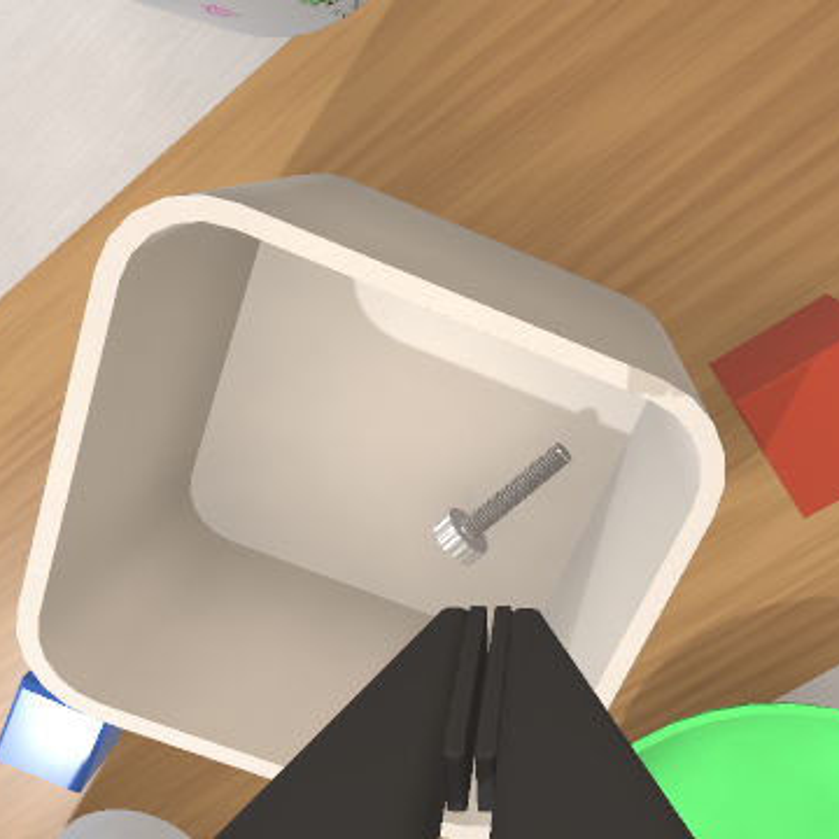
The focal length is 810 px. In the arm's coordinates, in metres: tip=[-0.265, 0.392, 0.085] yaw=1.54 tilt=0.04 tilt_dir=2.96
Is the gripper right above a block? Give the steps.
Block: at (826, 402)
Where the gripper would land: (522, 406)
Gap right in the picture ≈ 0.065 m
Gap up in the picture ≈ 0.011 m
Picture right, in the arm's axes = (cos(yaw), sin(yaw)) = (cos(1.54), sin(1.54)) = (0.031, 1.000)
Picture up, in the arm's axes = (-sin(yaw), cos(yaw)) = (-1.000, 0.031)
Move = gap right * picture right + gap up * picture up = 0.065 * (0.031, 1.000) + 0.011 * (-1.000, 0.031) = (-0.009, 0.065) m
Goal = tip + move = (-0.265, 0.392) + (-0.009, 0.065) = (-0.274, 0.457) m
Length of the move = sqrt((-0.009)^2 + 0.065^2) = 0.066 m
Lined up (within 0.02 m)? 0.066 >= 0.02, so no
